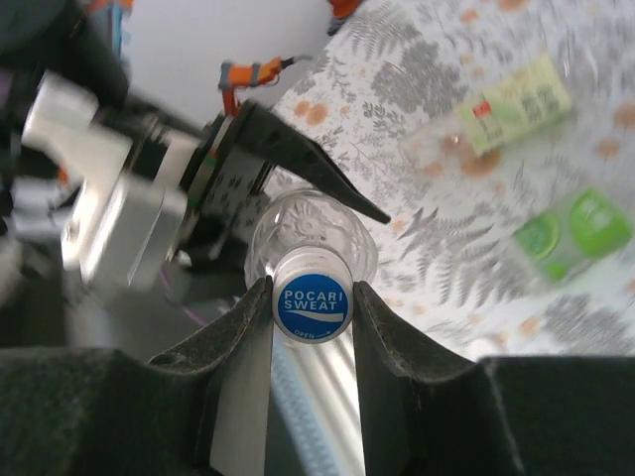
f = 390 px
Operator: If the robot finishes with the cap at pixel (312, 299) and moves on to the yellow bottle at pixel (511, 104), is its sideways motion in the image to the right or left?
Robot: right
Operator: Advising a photographer using on-camera flash on two matching objects: which risks being underexposed, the cap at pixel (312, 299) or the yellow bottle at pixel (511, 104)?
Robot: the yellow bottle
Operator: Splitting the picture with one vertical line so the cap at pixel (312, 299) and the green bottle at pixel (573, 233) land on different sides, which side gets the green bottle at pixel (573, 233): left or right?
Robot: right
Operator: Measured horizontally, which side edge of the photo is a longer distance from the yellow bottle at pixel (511, 104): left or right?
Robot: left
Operator: If someone viewed this photo upside down, would the green bottle at pixel (573, 233) look higher than the yellow bottle at pixel (511, 104) to them?
Robot: yes
